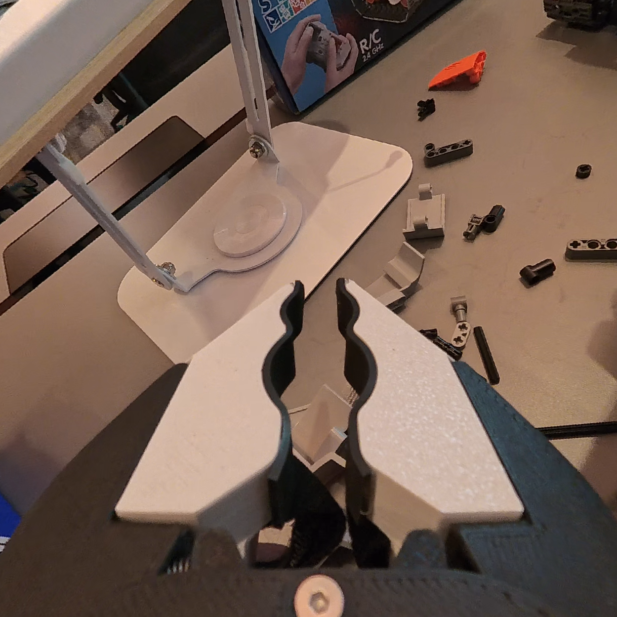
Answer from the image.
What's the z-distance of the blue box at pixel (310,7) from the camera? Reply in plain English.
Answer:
The camera is separated from the blue box at pixel (310,7) by 33.1 cm.
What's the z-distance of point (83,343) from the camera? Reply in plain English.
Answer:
The camera is separated from point (83,343) by 33.1 cm.
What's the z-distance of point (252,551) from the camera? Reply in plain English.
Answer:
The camera is separated from point (252,551) by 17.1 cm.
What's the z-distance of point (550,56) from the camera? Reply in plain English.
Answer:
The camera is separated from point (550,56) by 29.8 cm.
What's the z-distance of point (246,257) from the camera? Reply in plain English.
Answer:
The camera is separated from point (246,257) by 29.8 cm.
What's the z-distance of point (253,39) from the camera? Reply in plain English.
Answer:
The camera is separated from point (253,39) by 25.7 cm.
